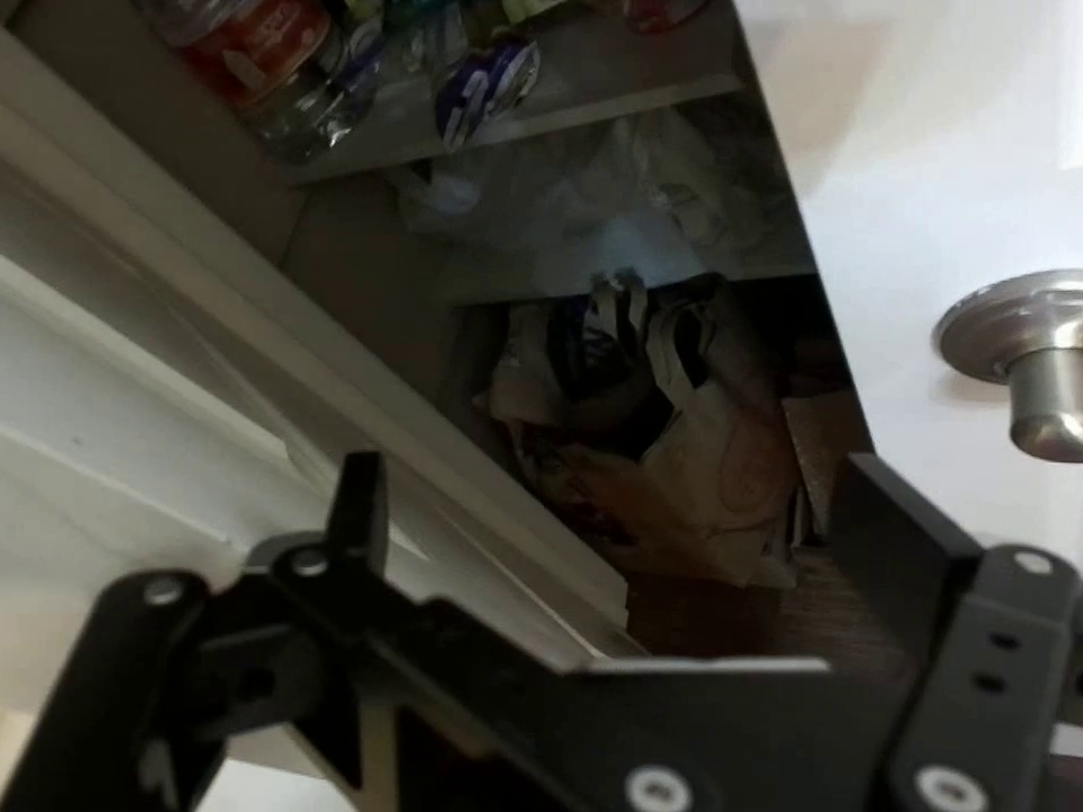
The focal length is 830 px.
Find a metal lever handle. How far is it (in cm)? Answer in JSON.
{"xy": [1063, 361], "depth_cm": 27.2}
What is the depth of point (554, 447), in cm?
105.1
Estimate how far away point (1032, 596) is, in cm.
10.9
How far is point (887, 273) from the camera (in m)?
0.283
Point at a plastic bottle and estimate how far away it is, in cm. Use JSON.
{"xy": [262, 51], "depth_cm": 77.5}
